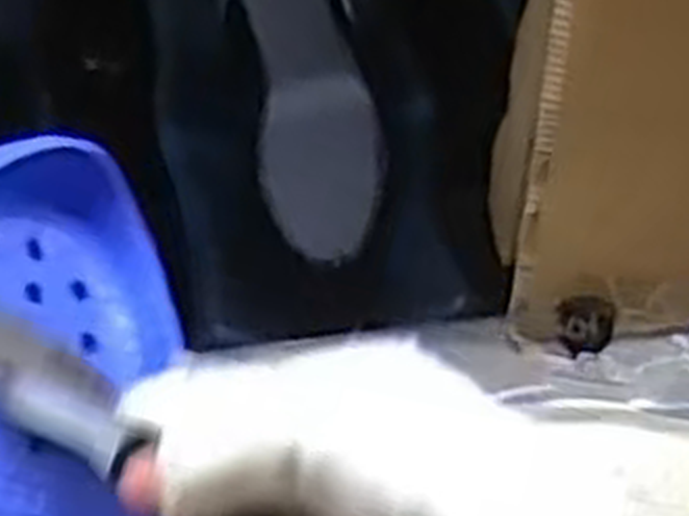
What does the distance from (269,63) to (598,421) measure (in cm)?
26.2

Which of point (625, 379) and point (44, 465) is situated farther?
point (625, 379)

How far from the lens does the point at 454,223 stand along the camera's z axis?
75.0 cm

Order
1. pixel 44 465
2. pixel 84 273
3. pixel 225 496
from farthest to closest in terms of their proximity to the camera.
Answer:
pixel 84 273 → pixel 44 465 → pixel 225 496

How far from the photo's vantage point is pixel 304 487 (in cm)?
27.7

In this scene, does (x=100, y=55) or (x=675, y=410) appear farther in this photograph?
(x=100, y=55)

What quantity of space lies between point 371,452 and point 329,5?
0.523 metres

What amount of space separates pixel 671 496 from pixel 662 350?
0.271 ft

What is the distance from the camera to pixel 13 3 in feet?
2.892

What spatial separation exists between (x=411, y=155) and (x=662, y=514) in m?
0.251

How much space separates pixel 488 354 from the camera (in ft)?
2.137

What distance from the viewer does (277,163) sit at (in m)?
0.754

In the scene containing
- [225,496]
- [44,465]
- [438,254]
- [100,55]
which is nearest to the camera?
[225,496]

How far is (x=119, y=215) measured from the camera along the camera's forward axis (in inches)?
14.94

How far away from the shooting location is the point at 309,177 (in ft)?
2.474

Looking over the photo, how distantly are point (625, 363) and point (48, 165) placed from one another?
0.346 metres

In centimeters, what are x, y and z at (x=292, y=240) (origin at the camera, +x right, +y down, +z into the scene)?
(-2.6, -0.9, 75.5)

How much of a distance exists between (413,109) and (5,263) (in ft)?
1.456

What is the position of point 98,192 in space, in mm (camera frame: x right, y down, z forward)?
(-62, -17, 377)

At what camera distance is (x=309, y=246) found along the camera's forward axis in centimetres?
75.5

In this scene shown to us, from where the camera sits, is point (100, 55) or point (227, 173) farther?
point (100, 55)

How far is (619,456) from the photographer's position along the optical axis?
599 millimetres

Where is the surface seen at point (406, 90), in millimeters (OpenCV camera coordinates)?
(32, -88, 790)
